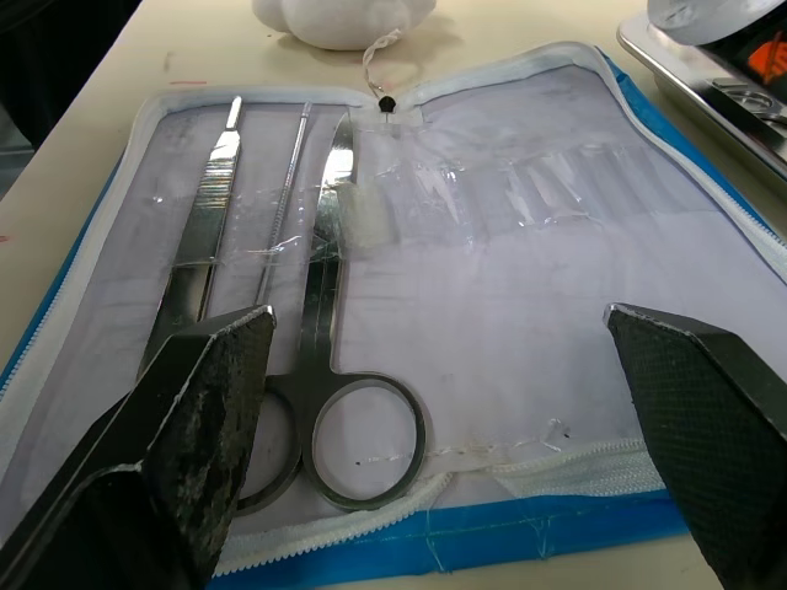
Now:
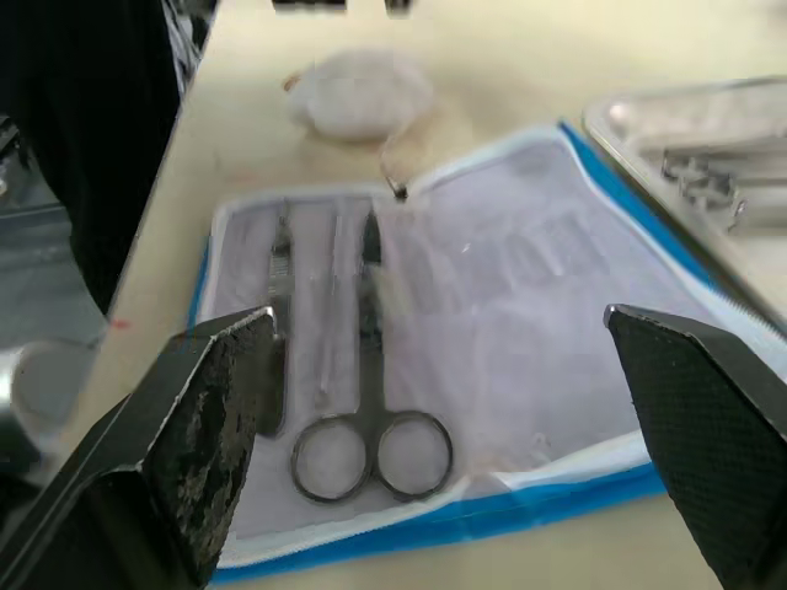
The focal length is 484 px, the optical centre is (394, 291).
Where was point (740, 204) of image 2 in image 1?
out of view
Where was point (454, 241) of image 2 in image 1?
[448, 162]
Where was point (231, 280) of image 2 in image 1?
[149, 187]
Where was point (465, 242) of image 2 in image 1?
[463, 167]
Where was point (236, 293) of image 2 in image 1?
[154, 199]
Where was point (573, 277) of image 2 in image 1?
[602, 214]
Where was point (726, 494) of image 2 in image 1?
on the gripper
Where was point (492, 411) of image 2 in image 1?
[484, 380]
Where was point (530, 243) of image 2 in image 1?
[547, 171]
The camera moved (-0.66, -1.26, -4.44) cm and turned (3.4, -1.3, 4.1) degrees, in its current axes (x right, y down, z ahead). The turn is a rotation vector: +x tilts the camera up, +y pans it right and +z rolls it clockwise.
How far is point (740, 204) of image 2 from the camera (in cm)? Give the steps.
Match in image 1: out of view, so can't triangulate
Estimated depth ≈ 22.4 cm
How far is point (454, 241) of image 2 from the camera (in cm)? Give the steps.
Match in image 1: (448, 162)
Lens distortion: small
With the camera's turn undone = (448, 162) rotated by (-3.4, 1.3, -4.1) degrees = (450, 188)
Disparity in y = 188 - 241 = -53 px
Pixels from centre = 188 - 291 = -103 px
Depth = (focal length × move down - pixels from centre × move ahead) / disparity = (484 × (-1.26) - (-103) × (-4.44)) / (-53) = (-609.84 - 457.32) / (-53) = -1067.16 / (-53) = 20.1 cm
